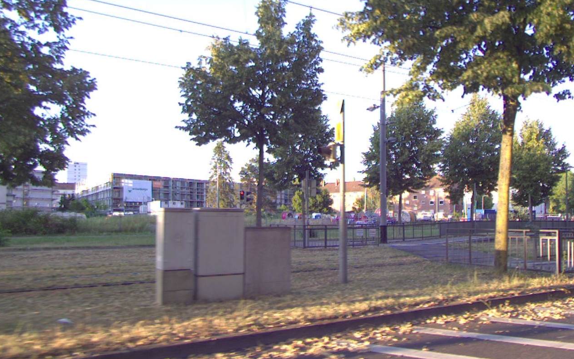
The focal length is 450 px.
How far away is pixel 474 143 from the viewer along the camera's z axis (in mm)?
46292

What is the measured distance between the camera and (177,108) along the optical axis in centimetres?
1762

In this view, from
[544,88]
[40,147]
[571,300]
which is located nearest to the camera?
[544,88]

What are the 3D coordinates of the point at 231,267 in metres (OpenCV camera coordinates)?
(-0.86, 1.32, 6.84)

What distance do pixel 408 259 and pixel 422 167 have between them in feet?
87.2

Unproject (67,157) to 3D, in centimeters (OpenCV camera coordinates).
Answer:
(-1243, -118, 2523)

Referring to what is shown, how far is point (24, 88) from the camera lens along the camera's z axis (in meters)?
14.2

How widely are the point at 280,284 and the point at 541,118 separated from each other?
50.6 m

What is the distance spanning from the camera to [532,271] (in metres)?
9.21

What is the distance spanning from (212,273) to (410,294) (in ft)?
9.82

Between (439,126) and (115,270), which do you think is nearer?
(115,270)

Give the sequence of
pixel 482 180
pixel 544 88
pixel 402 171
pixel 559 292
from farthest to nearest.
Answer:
pixel 482 180
pixel 402 171
pixel 559 292
pixel 544 88

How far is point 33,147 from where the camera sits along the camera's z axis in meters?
25.3

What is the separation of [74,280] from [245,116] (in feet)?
41.8

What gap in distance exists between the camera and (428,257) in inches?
490

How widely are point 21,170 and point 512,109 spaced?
971 inches

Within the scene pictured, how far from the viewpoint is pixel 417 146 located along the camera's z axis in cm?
3760

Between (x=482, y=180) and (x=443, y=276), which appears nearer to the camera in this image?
(x=443, y=276)

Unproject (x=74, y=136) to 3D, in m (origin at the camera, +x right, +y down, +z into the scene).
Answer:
(-7.54, -1.46, 15.86)

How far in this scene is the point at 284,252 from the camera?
7.36 meters

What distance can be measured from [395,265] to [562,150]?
46157mm

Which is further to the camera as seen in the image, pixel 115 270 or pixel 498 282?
pixel 115 270

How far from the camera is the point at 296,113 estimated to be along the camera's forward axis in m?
18.9
